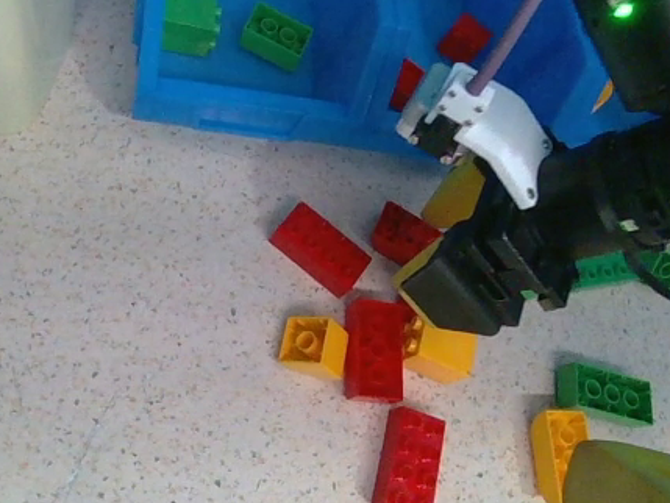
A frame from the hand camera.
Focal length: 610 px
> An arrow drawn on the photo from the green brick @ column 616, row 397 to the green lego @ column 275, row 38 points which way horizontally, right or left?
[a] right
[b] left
b
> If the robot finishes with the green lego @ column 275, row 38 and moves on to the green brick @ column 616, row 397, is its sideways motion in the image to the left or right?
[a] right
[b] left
a
